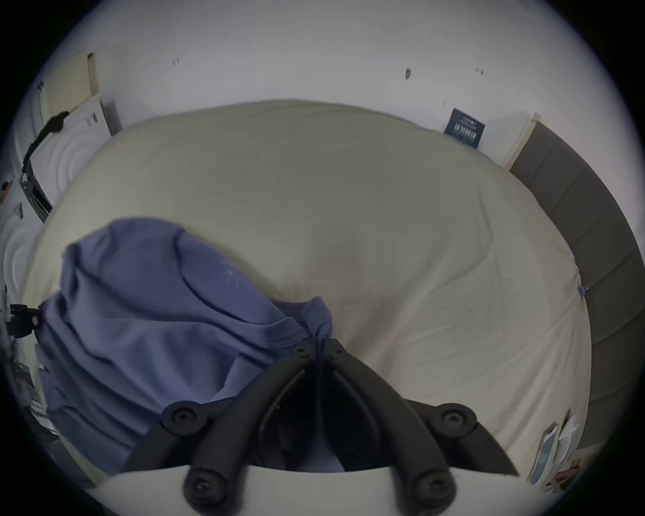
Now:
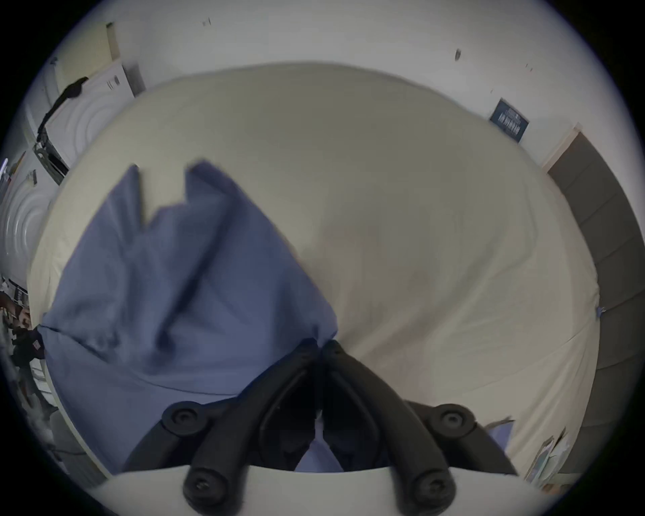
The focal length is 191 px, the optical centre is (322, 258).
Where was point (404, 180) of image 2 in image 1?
[336, 214]
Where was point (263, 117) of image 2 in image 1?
[221, 167]
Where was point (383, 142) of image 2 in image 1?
[321, 180]
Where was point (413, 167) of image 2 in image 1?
[346, 199]
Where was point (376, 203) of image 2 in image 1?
[308, 239]
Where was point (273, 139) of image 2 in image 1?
[227, 190]
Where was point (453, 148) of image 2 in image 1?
[393, 171]
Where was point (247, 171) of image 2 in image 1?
[207, 222]
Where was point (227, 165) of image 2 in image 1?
[192, 217]
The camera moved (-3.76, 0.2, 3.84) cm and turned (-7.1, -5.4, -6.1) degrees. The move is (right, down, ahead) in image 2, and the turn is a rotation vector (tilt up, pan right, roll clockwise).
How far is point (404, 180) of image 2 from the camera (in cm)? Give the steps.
Same point in image 1: (336, 214)
Lens distortion: too large to triangulate
Estimated depth ≈ 16.6 cm
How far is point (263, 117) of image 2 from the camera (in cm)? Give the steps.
Same point in image 1: (221, 167)
Lens distortion: too large to triangulate
Estimated depth ≈ 19.9 cm
